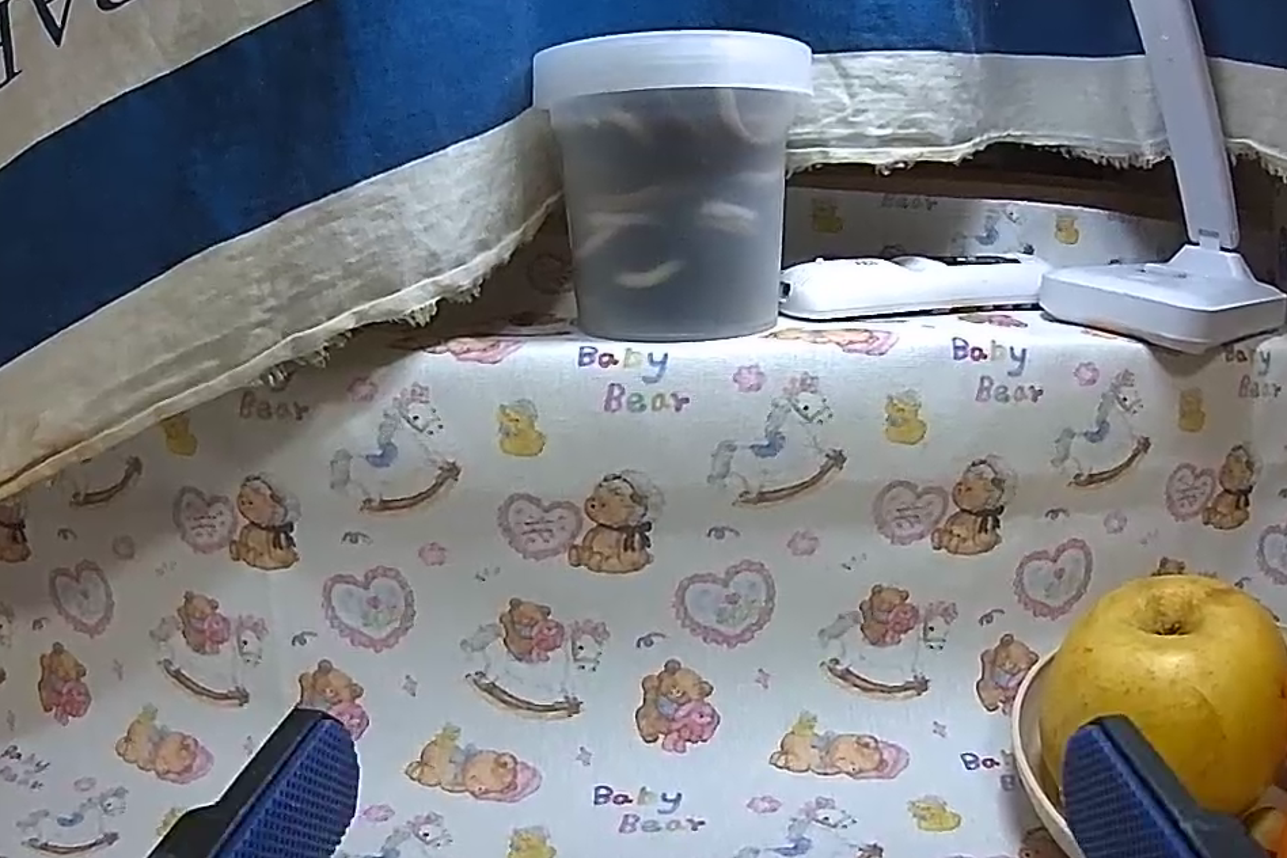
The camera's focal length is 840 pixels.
Between saying the lit white desk lamp is on the photo's right and saying it is on the photo's left, which is accurate, the first or the second?

The first

If the left half of the photo were blacked out, could you still see the white remote?

Yes

Would the camera flash's light be weaker by the time it reached the apple than at the lit white desk lamp?

No

If the rule is 'grab the apple unless it is closer to the camera than the lit white desk lamp', should the apple be grabbed?

No

Would nudging the camera leftward bring the apple closer to the middle of the view?

No

Counting pixel columns from the left edge, does the lit white desk lamp sit in a higher-numbered column than the white remote?

Yes

